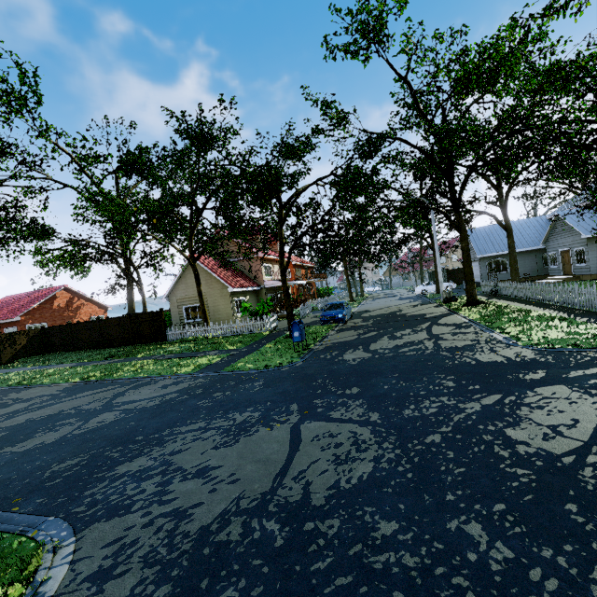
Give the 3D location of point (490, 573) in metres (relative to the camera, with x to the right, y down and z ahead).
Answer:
(1.60, 2.30, 2.49)

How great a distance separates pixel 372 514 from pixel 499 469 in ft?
5.77

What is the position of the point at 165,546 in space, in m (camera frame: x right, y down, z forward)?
(-1.46, 2.72, 3.27)

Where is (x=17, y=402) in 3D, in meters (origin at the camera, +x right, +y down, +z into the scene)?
(-10.31, 3.81, 10.94)

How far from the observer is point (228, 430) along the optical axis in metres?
5.98

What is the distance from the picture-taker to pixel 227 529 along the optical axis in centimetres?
339

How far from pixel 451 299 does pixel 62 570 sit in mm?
23965

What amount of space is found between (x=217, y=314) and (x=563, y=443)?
23028 mm

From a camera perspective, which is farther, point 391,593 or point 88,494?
point 88,494

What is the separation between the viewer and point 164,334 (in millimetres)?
21422

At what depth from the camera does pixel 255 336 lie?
58.1ft

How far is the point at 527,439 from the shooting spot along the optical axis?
14.0 feet

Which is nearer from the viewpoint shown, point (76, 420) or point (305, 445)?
point (305, 445)

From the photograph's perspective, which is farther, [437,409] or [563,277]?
[563,277]

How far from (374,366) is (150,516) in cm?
671

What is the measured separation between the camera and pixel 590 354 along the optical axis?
24.0 feet

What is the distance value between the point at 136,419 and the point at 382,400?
5.94 metres

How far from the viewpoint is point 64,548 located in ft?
11.3

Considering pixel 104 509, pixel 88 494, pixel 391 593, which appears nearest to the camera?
pixel 391 593

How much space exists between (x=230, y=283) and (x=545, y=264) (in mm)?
31062

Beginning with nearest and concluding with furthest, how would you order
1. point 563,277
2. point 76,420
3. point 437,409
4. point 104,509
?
point 104,509, point 437,409, point 76,420, point 563,277

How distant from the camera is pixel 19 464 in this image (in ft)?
19.1

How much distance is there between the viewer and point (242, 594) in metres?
2.61
